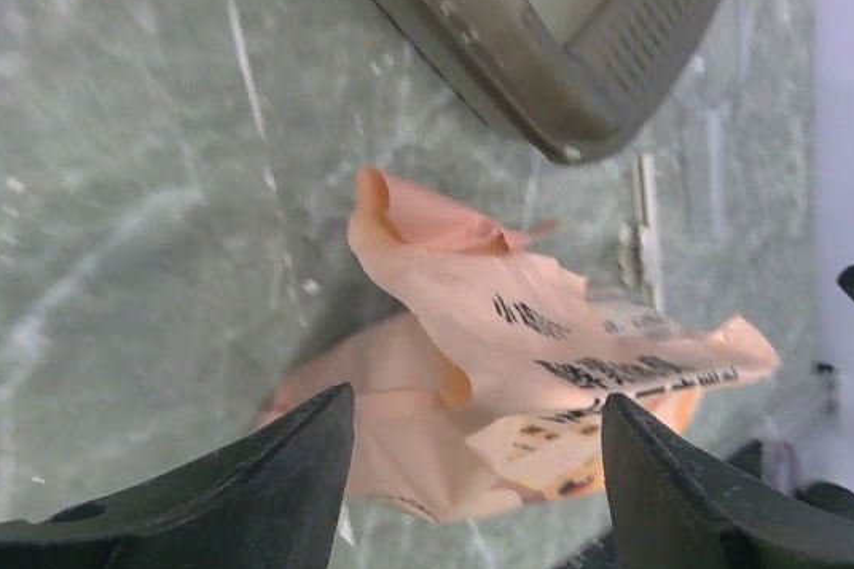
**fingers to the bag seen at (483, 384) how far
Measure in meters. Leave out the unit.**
0.039

